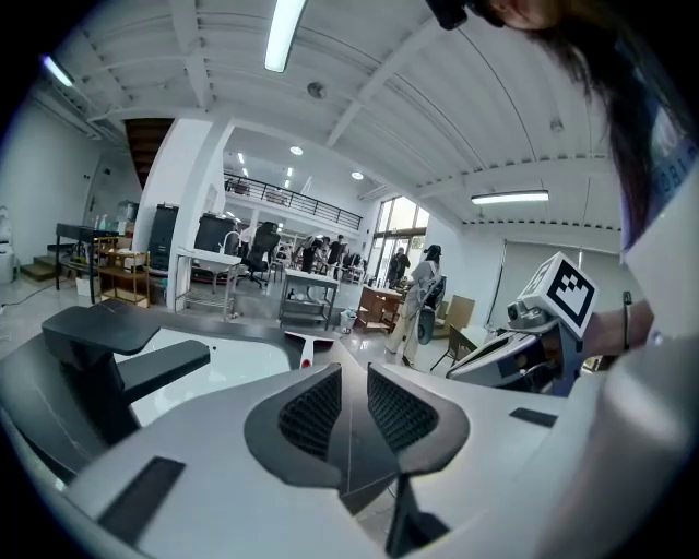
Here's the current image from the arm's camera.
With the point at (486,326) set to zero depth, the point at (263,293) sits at -1.9 ft.
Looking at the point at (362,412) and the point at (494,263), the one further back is the point at (494,263).
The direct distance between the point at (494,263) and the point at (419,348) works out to 8.7 ft.
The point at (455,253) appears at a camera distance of 12.8 ft.
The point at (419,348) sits 8.1 ft from the camera.
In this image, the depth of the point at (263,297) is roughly 7.4 ft.
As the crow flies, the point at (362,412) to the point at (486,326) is 13.6 ft.
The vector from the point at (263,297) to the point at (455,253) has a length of 14.7 ft.
